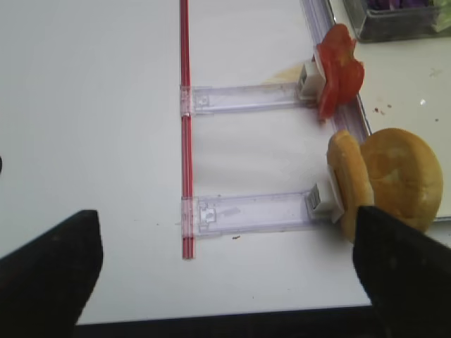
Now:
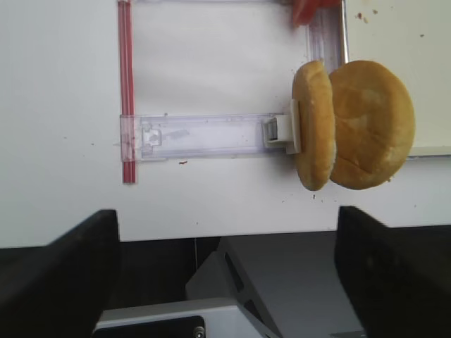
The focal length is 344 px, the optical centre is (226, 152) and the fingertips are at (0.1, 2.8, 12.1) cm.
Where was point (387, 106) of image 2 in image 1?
[411, 154]
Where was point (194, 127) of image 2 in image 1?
[244, 205]
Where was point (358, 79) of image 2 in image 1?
[382, 142]
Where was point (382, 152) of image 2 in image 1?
[417, 194]
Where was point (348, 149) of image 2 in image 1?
[388, 203]
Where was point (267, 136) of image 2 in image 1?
[311, 206]
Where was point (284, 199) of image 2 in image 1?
[338, 271]
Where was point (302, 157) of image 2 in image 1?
[346, 216]
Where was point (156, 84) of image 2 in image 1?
[212, 172]
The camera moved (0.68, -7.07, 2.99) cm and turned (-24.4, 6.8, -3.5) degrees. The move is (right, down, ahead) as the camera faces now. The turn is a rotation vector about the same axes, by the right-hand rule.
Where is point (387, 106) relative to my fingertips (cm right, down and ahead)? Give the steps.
In image 1: (411, 154)
Lens distortion: small
With the camera's turn undone = (411, 154) rotated by (24.4, -6.8, 3.5) degrees = (378, 14)
Parallax in y = 14 - 106 = -92 px
Pixels from centre = 14 - 152 = -138 px
Depth = (focal length * move down - pixels from centre * move ahead) / parallax = (344 * (-7.07) - (-138) * 2.99) / (-92) = (-2432.08 - (-412.62)) / (-92) = -2019.46 / (-92) = 22.0 cm
Right of the camera = (x - centre x) * depth / focal length = (387 - 226) * 22.0 / 344 = 10.3 cm
Down from the camera = (y - centre y) * depth / focal length = (106 - 152) * 22.0 / 344 = -2.9 cm
Offset = (right, down, depth) - fingertips = (10.3, -2.9, 22.0) - (0.1, 2.8, 12.1) = (10.2, -5.7, 9.9) cm
Would the fingertips close on that exact spot? no
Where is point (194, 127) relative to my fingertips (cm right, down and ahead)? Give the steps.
In image 1: (244, 205)
Lens distortion: small
With the camera's turn undone = (244, 205) rotated by (24.4, -6.8, 3.5) degrees = (204, 55)
Parallax in y = 55 - 127 = -72 px
Pixels from centre = 55 - 152 = -97 px
Depth = (focal length * move down - pixels from centre * move ahead) / parallax = (344 * (-7.07) - (-97) * 2.99) / (-72) = (-2432.08 - (-290.03)) / (-72) = -2142.05 / (-72) = 29.8 cm
Right of the camera = (x - centre x) * depth / focal length = (194 - 226) * 29.8 / 344 = -2.8 cm
Down from the camera = (y - centre y) * depth / focal length = (127 - 152) * 29.8 / 344 = -2.2 cm
Offset = (right, down, depth) - fingertips = (-2.8, -2.2, 29.8) - (0.1, 2.8, 12.1) = (-2.9, -5.0, 17.7) cm
Would the fingertips close on that exact spot? no
